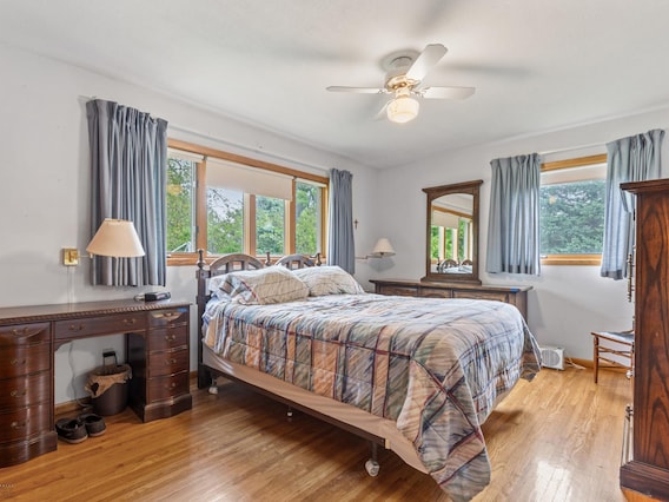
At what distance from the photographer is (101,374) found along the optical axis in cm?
252

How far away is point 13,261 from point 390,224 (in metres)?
4.39

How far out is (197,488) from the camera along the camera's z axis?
169 cm

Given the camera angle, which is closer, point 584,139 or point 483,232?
point 584,139

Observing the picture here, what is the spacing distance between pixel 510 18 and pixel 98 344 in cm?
358

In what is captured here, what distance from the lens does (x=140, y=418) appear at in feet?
7.87

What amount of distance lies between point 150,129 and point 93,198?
0.74 meters

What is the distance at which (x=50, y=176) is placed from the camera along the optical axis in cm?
242

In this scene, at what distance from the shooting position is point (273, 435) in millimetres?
2238

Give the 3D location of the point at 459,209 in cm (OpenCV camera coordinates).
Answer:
(166, -56, 469)

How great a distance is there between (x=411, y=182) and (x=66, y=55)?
4129 mm

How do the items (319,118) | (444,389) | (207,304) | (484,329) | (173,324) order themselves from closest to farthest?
(444,389) → (484,329) → (173,324) → (207,304) → (319,118)

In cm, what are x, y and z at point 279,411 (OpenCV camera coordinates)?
(-42, 121, 260)

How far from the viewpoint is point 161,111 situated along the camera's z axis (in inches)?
118

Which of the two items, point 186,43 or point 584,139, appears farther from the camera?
point 584,139

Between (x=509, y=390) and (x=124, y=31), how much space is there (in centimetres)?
335

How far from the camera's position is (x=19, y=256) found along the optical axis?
2286 mm

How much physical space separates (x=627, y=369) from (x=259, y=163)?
4296 mm

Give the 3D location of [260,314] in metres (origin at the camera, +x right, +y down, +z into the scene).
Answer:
(-0.53, 0.45, 2.49)

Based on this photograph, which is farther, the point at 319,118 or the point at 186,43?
the point at 319,118

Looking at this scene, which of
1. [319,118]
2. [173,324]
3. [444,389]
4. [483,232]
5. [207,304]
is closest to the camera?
[444,389]

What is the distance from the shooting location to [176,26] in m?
2.09

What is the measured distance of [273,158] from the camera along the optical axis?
4026mm
